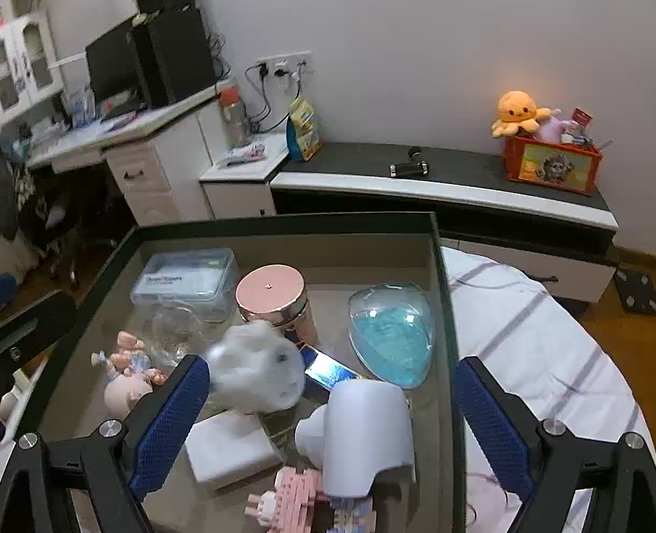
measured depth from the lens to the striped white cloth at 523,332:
0.208 meters
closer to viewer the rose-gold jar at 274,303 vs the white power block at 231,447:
the white power block
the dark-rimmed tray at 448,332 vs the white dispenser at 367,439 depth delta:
0.043 meters
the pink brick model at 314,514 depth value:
0.136 meters
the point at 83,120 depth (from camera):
1.532 meters
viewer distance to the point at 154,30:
0.817 meters
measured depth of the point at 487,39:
0.825 meters
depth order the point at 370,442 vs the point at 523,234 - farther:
the point at 523,234
